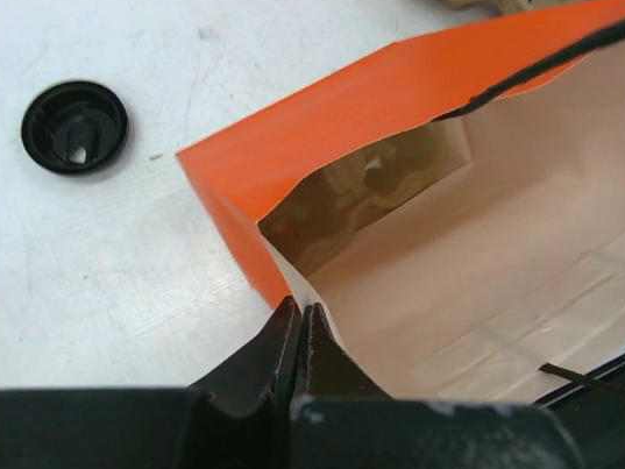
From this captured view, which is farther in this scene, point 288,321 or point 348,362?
point 288,321

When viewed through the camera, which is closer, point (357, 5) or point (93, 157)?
point (93, 157)

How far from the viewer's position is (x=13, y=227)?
40.5 centimetres

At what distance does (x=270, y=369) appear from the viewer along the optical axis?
8.6 cm

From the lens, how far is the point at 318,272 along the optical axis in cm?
37.3

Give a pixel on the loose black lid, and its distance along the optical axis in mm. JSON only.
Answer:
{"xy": [75, 126], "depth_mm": 419}

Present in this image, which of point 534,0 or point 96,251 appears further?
point 534,0

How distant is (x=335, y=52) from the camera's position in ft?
1.474

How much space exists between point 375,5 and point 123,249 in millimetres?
336

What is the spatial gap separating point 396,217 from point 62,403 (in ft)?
1.157

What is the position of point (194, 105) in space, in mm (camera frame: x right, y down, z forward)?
(-109, -120, 433)

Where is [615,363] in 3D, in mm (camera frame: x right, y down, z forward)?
(281, 119, 410)

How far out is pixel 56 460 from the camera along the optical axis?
0.098ft

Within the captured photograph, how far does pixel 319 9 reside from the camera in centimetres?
45.6

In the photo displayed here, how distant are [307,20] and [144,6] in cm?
15.6

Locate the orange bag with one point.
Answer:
(299,148)

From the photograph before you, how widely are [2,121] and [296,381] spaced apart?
458 mm

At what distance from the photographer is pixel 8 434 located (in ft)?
0.102

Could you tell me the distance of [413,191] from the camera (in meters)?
0.371
